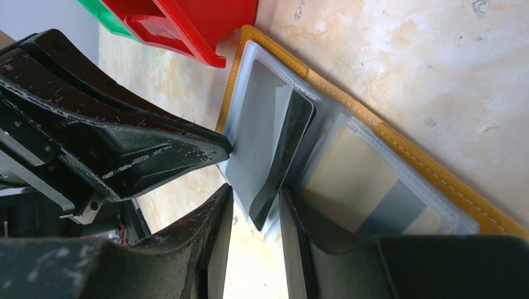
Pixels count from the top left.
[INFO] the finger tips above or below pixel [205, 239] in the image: above
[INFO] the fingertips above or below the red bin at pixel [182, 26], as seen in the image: below
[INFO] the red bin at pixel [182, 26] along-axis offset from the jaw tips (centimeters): 5.2
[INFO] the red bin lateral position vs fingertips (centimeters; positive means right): -3.6
